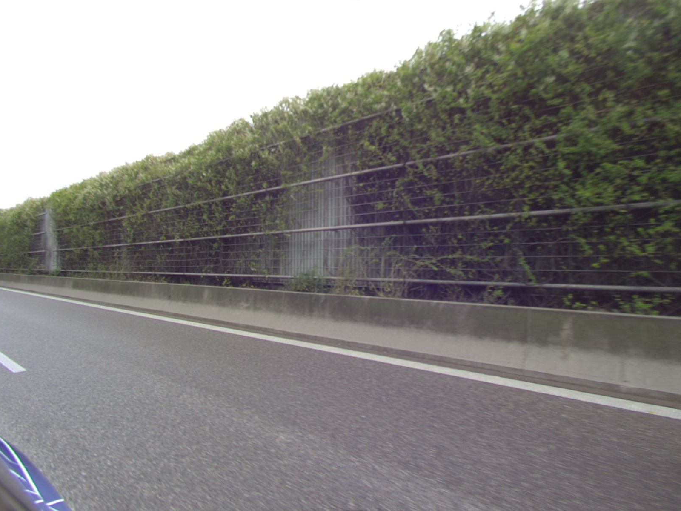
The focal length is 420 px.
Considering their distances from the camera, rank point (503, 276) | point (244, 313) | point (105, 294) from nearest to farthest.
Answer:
point (503, 276), point (244, 313), point (105, 294)

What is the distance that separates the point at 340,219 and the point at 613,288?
5175 millimetres

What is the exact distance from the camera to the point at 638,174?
4.99 m

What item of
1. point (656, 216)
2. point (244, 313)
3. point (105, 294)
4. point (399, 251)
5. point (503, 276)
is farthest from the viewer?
point (105, 294)

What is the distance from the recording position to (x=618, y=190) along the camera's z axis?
4945 millimetres

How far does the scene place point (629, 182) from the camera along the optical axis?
5.12 metres

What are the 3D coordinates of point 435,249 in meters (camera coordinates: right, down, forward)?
(1.59, -0.10, 7.04)

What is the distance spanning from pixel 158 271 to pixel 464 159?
1134 cm

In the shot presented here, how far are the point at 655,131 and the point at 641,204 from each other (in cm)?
88

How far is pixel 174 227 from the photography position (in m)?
13.4

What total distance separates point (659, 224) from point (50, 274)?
1084 inches

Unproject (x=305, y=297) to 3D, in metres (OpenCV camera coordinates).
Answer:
(-0.66, 0.79, 8.23)

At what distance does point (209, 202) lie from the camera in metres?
11.9

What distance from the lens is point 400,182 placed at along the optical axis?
7237 mm

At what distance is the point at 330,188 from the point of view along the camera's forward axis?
9.05 metres

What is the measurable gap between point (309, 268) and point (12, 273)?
87.9 feet

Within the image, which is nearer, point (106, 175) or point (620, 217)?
point (620, 217)

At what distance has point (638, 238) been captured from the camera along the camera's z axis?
5058 millimetres

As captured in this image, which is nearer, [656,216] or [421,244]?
[656,216]

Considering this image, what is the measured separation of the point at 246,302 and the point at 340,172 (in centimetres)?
347

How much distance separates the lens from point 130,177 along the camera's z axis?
51.9ft

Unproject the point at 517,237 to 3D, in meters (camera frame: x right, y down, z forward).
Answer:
(2.63, -0.26, 6.19)
